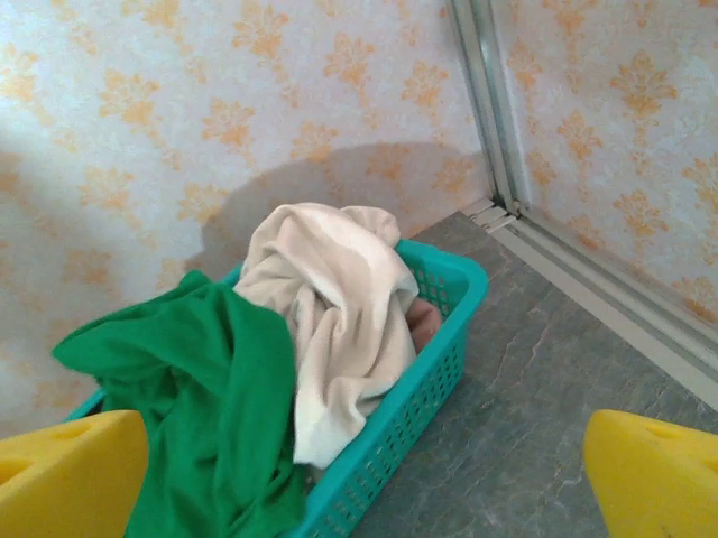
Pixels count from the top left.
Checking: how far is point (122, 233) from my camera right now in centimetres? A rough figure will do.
about 47 centimeters
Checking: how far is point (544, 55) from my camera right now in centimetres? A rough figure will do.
about 42 centimeters
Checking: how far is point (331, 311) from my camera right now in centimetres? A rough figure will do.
about 30 centimeters
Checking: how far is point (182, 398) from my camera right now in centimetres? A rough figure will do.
about 28 centimeters
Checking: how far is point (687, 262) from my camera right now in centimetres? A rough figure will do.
about 39 centimeters
